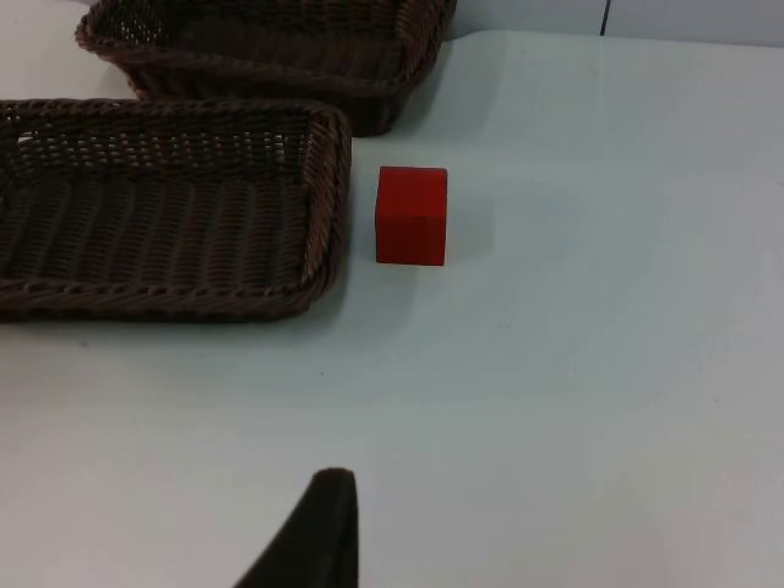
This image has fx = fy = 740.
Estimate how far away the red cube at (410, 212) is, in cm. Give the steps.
Physical size ≈ 6.6 cm
Edges: (410, 167), (410, 263)
Size in pixels = 263 − 167 = 96 px
Distance from the camera = focal length × physical size ÷ size in pixels = 740 × 6.6 ÷ 96 = 50.9 cm
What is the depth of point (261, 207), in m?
0.55
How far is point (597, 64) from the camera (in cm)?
68.2
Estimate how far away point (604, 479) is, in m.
0.42
